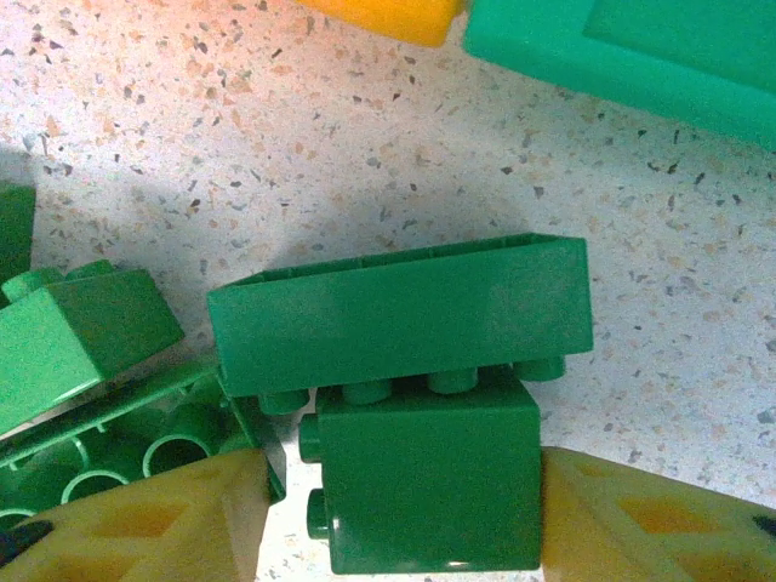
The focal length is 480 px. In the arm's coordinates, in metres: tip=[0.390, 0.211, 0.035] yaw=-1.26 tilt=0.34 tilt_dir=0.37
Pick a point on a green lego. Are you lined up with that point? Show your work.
Green lego: pixel (432, 473)
Going straight down, the gripper lands at: (396, 472)
Offset right in the image ≈ 0.007 m
Offset up in the image ≈ 0.004 m
Image right, in the arm's axes = (cos(yaw), sin(yaw)) = (cos(-1.26), sin(-1.26)) = (0.306, -0.952)
Image up, in the arm's axes = (-sin(yaw), cos(yaw)) = (0.952, 0.306)
Move = offset right × image right + offset up × image up = 0.007 × (0.306, -0.952) + 0.004 × (0.952, 0.306) = (0.006, -0.005) m
Goal = tip + move = (0.390, 0.211) + (0.006, -0.005) = (0.396, 0.206) m
Length of the move = √(0.006² + (-0.005)²) = 0.008 m
Lined up (within 0.02 m)? 0.008 < 0.02, so yes
